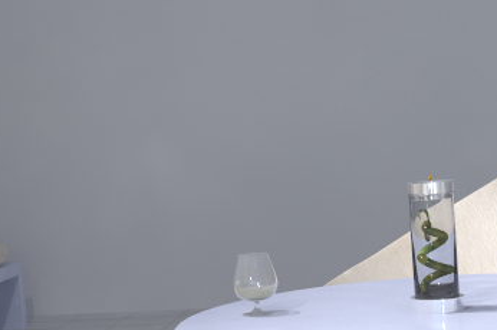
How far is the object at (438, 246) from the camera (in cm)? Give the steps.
Edges: (428, 180), (437, 309)
Physical size: about 18.6 cm
Apparent size = sqrt((437 - 428)^2 + (309 - 180)^2) = 129 px
Focal length: about 1270 px
Distance from the camera = focal length * physical size / apparent size = 1270 * 18.6 / 129 = 183.1 cm
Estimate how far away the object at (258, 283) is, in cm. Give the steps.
Edges: (255, 252), (255, 314)
Physical size: about 9.4 cm
Apparent size = 314 - 252 = 62 px
Distance from the camera = focal length * physical size / apparent size = 1270 * 9.4 / 62 = 192.5 cm
